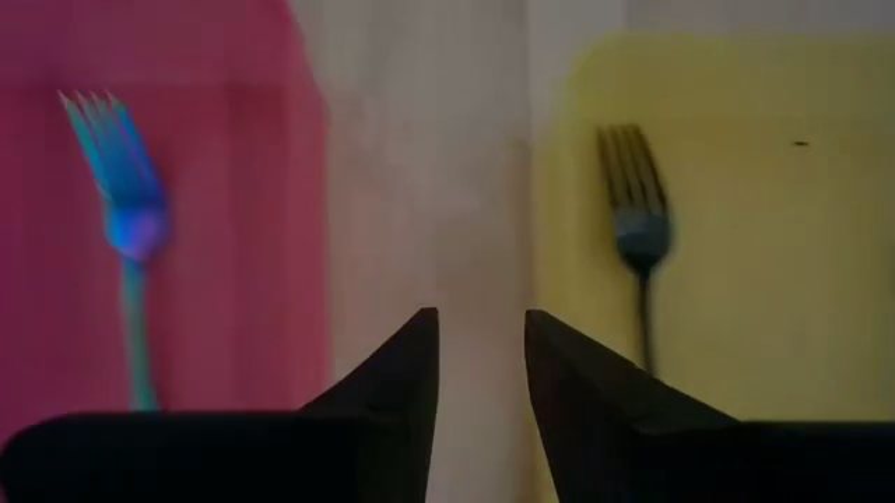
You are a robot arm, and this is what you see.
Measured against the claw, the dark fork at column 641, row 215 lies right.
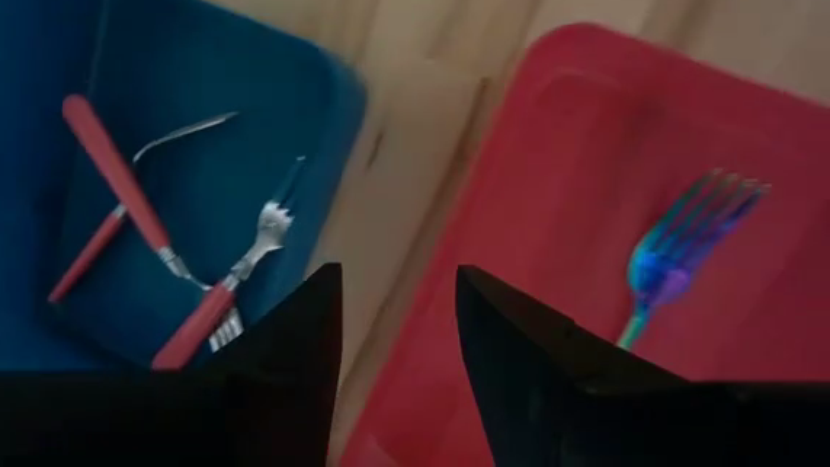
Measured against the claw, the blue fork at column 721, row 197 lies right.
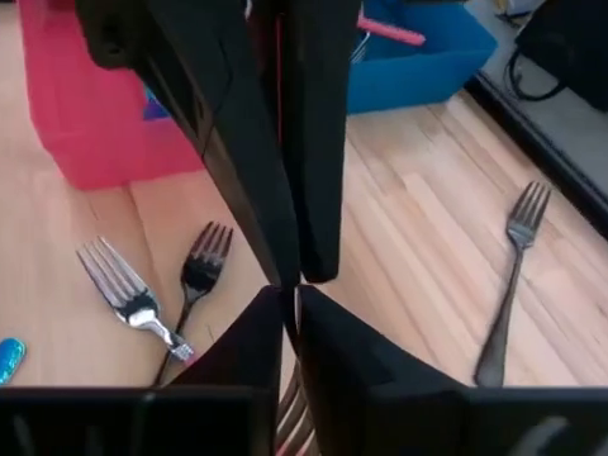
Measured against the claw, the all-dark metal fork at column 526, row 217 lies right.
